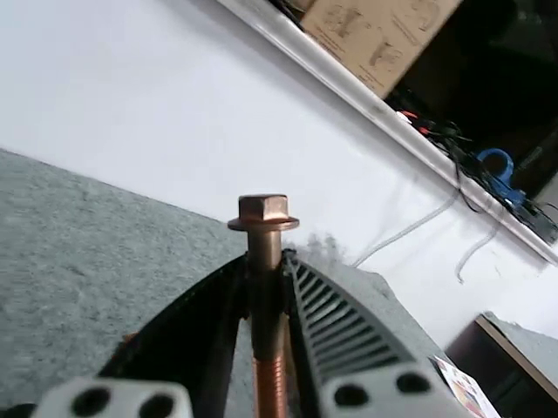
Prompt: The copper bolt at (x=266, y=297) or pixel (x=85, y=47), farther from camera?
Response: pixel (x=85, y=47)

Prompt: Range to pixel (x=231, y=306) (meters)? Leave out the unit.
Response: 0.110

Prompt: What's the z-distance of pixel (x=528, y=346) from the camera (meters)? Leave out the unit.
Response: 1.210

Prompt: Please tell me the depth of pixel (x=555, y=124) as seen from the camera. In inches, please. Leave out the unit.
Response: 38.3

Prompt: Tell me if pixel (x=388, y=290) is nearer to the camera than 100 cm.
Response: Yes

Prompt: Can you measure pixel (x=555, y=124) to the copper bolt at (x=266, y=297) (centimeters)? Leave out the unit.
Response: 112.2

